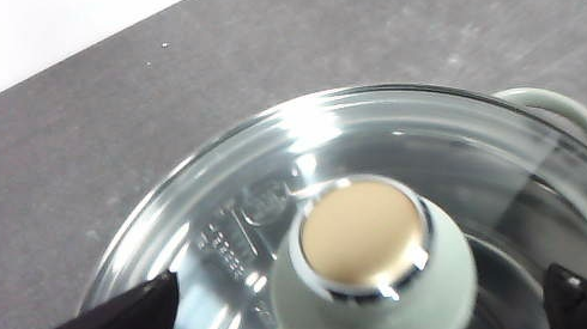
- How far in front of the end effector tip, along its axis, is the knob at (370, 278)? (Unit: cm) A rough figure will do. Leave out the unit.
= 3
